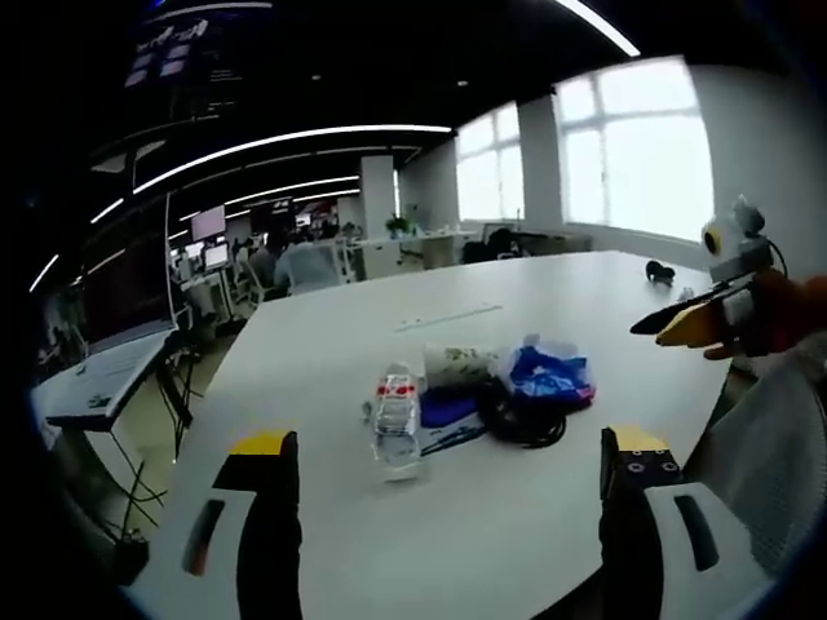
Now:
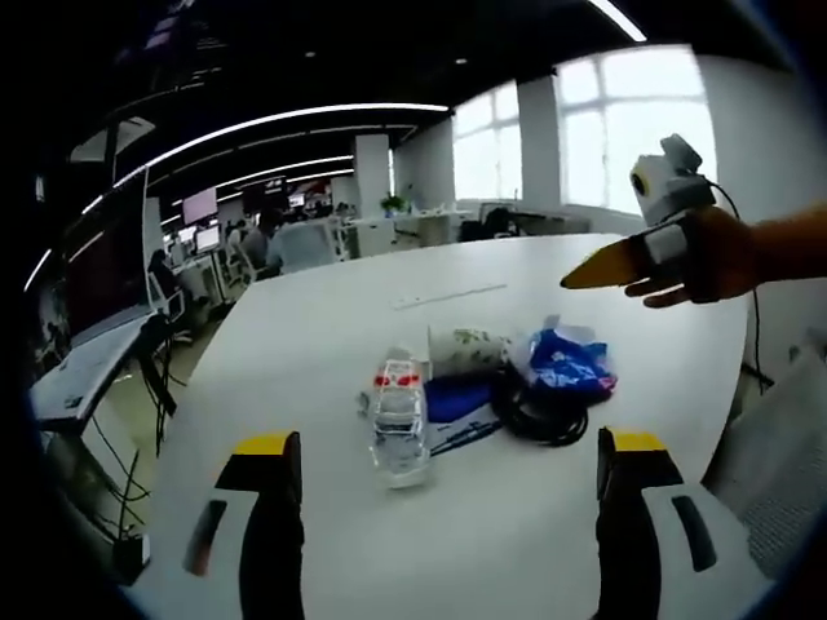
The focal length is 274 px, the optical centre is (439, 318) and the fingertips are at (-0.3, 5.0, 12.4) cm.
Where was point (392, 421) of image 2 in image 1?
[390, 424]
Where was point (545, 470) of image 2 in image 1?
[527, 469]
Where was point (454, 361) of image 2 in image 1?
[445, 374]
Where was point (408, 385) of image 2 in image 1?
[406, 394]
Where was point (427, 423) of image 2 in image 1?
[420, 427]
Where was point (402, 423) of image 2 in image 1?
[398, 425]
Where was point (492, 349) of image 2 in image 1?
[479, 364]
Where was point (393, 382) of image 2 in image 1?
[392, 392]
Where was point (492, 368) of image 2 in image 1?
[480, 381]
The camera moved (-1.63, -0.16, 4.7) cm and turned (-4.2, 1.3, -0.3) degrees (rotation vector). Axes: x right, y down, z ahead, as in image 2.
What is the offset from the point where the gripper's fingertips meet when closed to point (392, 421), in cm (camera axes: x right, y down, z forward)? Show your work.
Match in image 1: (390, 424)
Lens distortion: small
Corrected for the turn = (390, 424) rotated by (4.2, -1.3, 0.3) degrees = (384, 402)
Parallax in y = 402 - 421 = -19 px
Pixels from centre = 402 - 318 = 84 px
Depth = (focal length · move down - pixels from centre · move ahead) / parallax = (274 · (-0.16) - 84 · 4.7) / (-19) = (-43.84 - 394.8) / (-19) = -438.64 / (-19) = 23.1 cm
Right of the camera ≈ -4.3 cm
Down from the camera ≈ 9.2 cm
Offset = (right, down, depth) - fingertips = (-4.3, 9.2, 23.1) - (-0.3, 5.0, 12.4) = (-4.0, 4.2, 10.7) cm
Would closing now pinch that exact spot? no
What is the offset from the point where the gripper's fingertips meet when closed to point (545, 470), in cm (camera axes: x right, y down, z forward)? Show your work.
Match in image 1: (527, 469)
Lens distortion: too large to triangulate
Depth by eye ≈ 21.1 cm
Right of the camera ≈ 9.8 cm
Down from the camera ≈ 14.0 cm
Offset = (right, down, depth) - fingertips = (9.8, 14.0, 21.1) - (-0.3, 5.0, 12.4) = (10.1, 9.0, 8.7) cm
Would closing now pinch that exact spot? no
